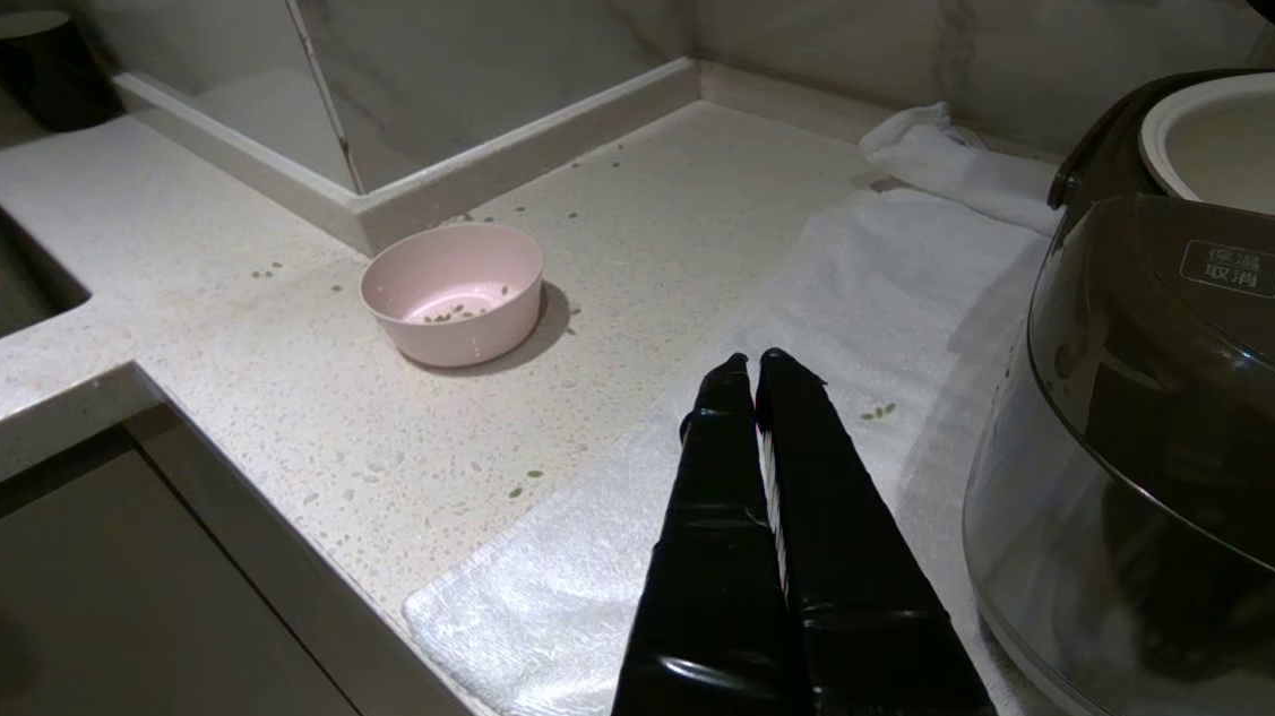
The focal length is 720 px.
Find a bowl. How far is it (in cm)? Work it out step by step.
Location: (453, 296)
Edges: (370, 311), (542, 283)
Span in the image = sqrt((542 - 370)^2 + (311 - 283)^2) = 174 px
Actual span: about 12.0 cm
Distance from the camera = focal length * actual span / span in the image = 720 * 12.0 / 174 = 49.7 cm
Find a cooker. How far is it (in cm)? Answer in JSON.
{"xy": [1199, 453], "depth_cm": 17.5}
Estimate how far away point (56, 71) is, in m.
0.73
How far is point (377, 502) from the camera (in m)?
0.40
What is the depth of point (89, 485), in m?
0.52
